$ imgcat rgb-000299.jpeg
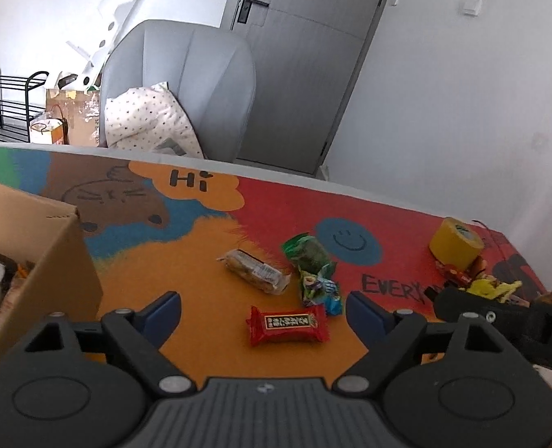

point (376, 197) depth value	51 centimetres
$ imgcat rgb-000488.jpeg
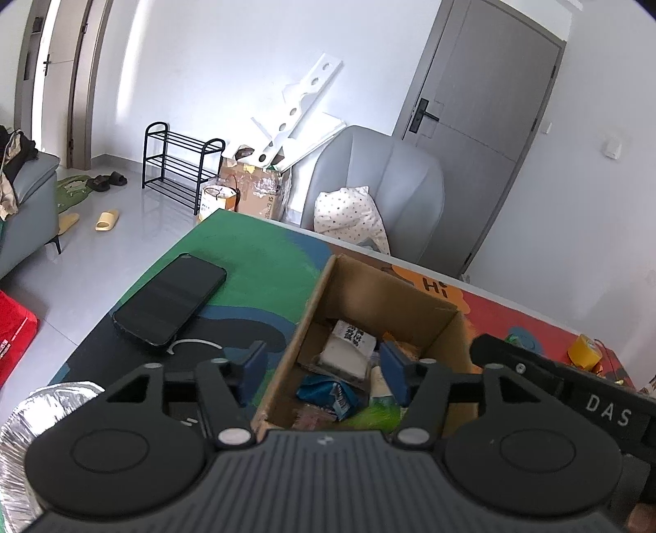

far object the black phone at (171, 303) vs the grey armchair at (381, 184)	the grey armchair
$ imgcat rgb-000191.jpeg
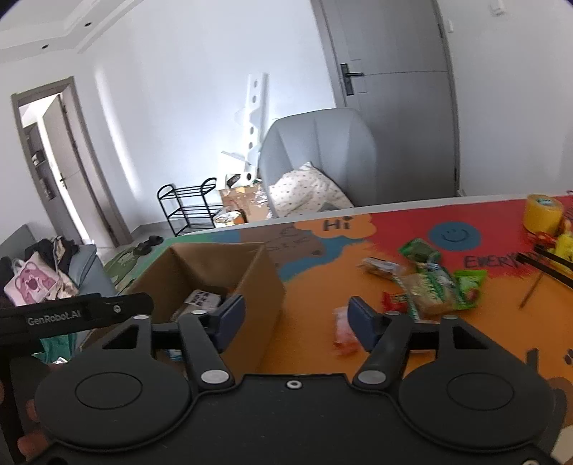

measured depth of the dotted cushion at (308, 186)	99 centimetres
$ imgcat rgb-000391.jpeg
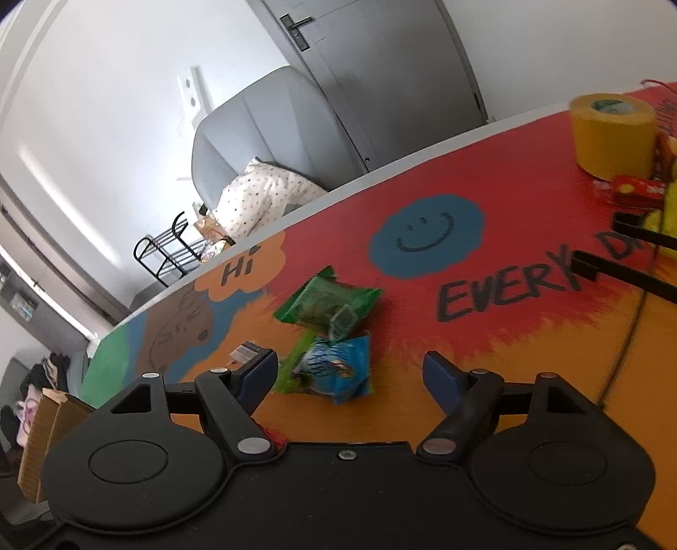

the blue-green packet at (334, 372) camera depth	17 centimetres
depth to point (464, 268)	20 centimetres
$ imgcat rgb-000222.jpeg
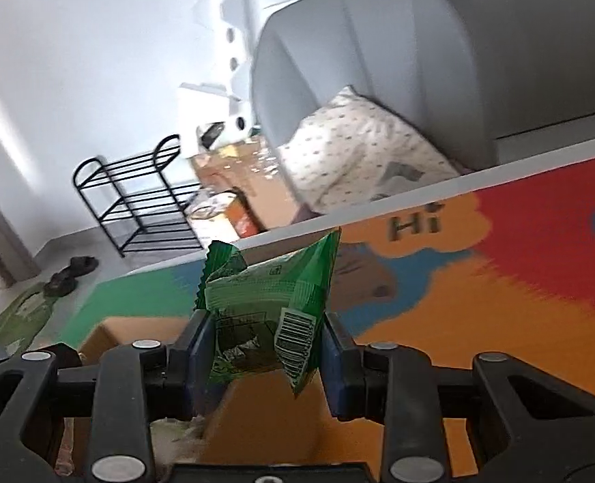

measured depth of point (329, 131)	96 centimetres
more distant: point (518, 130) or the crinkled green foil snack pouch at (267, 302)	point (518, 130)
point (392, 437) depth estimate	7 centimetres
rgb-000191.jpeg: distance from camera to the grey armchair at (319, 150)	106 centimetres
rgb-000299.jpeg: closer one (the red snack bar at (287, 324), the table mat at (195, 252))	the red snack bar
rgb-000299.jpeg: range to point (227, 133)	86 centimetres
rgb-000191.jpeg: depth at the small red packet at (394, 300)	29 centimetres
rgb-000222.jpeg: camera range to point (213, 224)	186 centimetres
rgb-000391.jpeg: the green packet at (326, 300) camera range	20 centimetres
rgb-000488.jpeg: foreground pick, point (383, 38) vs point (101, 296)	point (101, 296)
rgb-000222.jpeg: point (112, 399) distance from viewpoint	8 centimetres
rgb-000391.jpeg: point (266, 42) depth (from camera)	127 centimetres
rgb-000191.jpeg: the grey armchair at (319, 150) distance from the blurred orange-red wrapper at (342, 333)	91 centimetres
